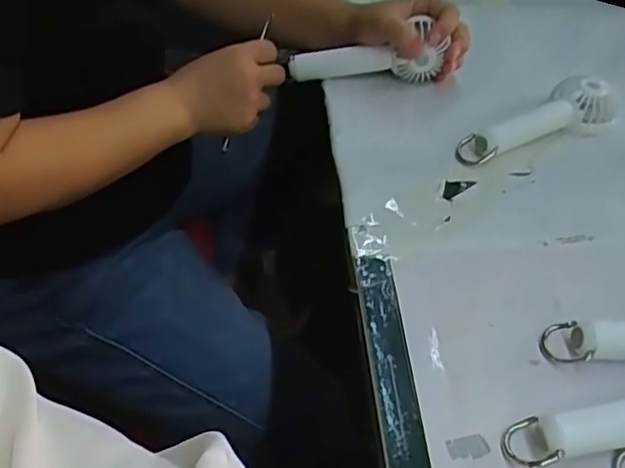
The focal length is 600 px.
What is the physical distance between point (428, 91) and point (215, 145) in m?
0.240

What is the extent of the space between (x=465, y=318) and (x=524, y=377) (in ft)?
0.170

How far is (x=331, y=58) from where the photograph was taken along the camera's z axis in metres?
0.582

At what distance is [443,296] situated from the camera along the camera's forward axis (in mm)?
415

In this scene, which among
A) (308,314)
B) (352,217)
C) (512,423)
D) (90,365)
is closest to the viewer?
(512,423)

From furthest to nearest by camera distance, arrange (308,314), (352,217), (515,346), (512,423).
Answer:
(308,314) > (352,217) > (515,346) > (512,423)

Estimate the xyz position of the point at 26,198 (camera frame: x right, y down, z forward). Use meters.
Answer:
(-0.207, -0.026, 0.430)

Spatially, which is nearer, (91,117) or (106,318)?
(91,117)

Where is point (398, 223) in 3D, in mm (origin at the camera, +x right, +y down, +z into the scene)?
(64, -8, 456)

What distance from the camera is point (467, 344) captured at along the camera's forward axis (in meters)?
0.390

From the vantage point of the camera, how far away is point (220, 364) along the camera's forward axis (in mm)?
605

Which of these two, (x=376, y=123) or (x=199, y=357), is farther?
(x=199, y=357)

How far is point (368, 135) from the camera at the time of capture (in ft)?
1.683

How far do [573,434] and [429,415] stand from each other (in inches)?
3.01

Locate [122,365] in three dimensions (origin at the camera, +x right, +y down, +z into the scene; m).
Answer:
(-0.186, 0.128, 0.581)

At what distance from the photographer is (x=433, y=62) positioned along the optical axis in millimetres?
569

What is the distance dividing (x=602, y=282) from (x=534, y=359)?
3.73 inches

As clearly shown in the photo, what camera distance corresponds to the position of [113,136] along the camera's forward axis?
0.459 m

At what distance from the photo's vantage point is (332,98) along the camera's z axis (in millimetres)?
559

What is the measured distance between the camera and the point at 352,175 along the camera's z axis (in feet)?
1.574

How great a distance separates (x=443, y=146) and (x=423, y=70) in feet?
0.322

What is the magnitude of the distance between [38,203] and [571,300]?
39.1 centimetres

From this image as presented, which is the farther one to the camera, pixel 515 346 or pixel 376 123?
pixel 376 123
